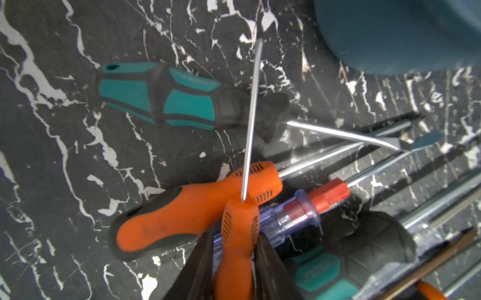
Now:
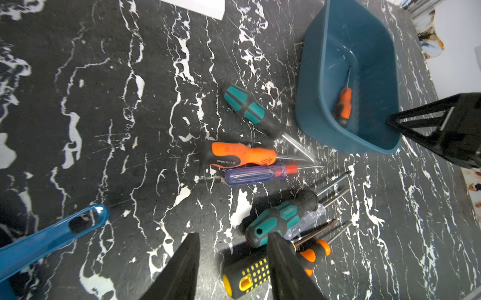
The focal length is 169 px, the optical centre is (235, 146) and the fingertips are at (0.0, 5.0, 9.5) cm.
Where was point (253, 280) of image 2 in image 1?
out of view
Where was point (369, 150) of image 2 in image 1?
out of view
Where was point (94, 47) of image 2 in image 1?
out of view
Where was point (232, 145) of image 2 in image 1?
[157, 217]
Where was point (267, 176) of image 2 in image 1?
[272, 231]
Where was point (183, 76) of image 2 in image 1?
[45, 99]
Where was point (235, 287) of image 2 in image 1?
out of view
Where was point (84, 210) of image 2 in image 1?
out of view
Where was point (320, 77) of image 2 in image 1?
out of view
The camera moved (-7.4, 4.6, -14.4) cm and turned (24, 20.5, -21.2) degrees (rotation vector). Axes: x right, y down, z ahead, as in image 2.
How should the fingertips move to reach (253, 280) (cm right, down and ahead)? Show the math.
Match in image 1: out of view, so can't triangulate
Depth ≈ 17.4 cm
Right of the camera ≈ 1.9 cm
Down from the camera ≈ 13.0 cm
Offset = (right, down, depth) − fingertips = (1.9, 13.0, 17.4) − (0.0, 5.0, 9.5) = (1.9, 8.0, 7.9) cm
Between the fingers? no
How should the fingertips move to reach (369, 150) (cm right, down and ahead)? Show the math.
Match in image 1: out of view, so can't triangulate
Depth ≈ 23.2 cm
Right of the camera = (x − centre x) × depth / focal length = (369 − 235) × 23.2 / 169 = 18.4 cm
Down from the camera = (y − centre y) × depth / focal length = (150 − 146) × 23.2 / 169 = 0.5 cm
Offset = (right, down, depth) − fingertips = (18.4, 0.5, 23.2) − (0.0, 5.0, 9.5) = (18.4, -4.5, 13.7) cm
Between the fingers? no
